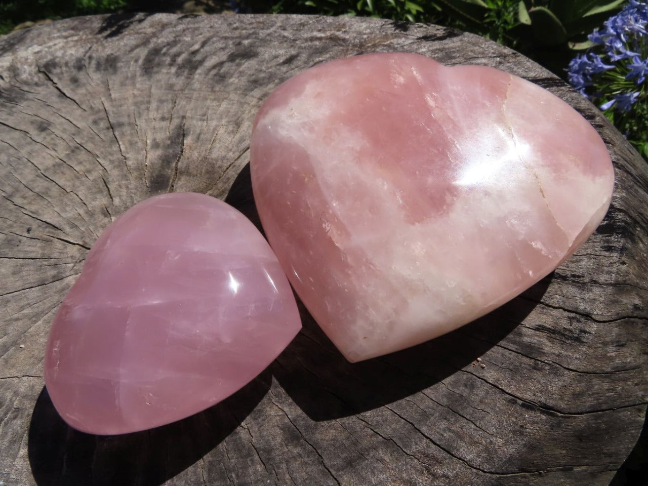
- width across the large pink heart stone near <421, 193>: 15.0 cm
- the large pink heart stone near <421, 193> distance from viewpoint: 33.8 cm
